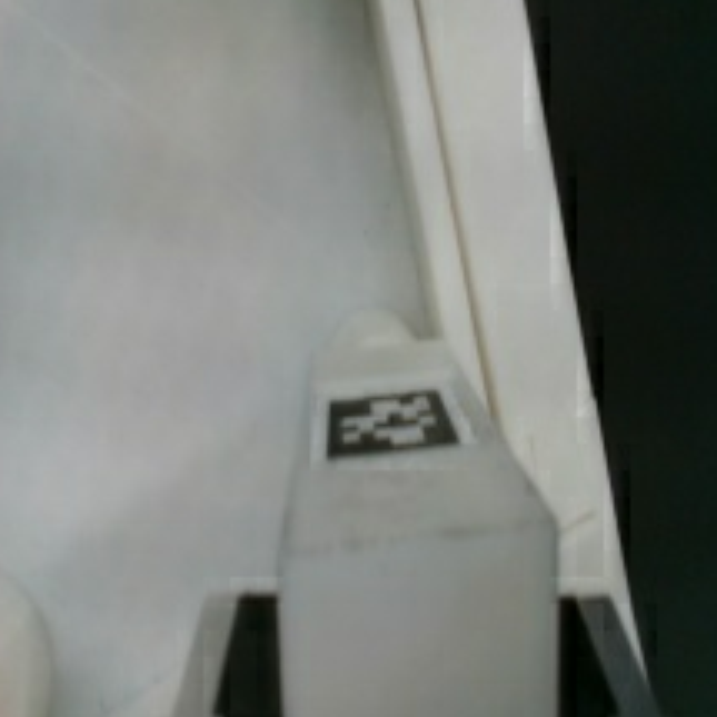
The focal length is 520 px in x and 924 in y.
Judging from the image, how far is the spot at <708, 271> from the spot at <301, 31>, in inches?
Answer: Close to 4.6 inches.
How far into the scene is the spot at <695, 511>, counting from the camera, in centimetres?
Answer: Estimated at 15.2 centimetres.
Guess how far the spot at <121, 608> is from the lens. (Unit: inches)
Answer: 6.0 inches, roughly.
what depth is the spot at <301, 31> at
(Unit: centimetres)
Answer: The spot at <301, 31> sits about 13.5 centimetres away.
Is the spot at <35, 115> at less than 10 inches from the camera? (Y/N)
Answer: Y.
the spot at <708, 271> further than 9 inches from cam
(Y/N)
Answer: N.
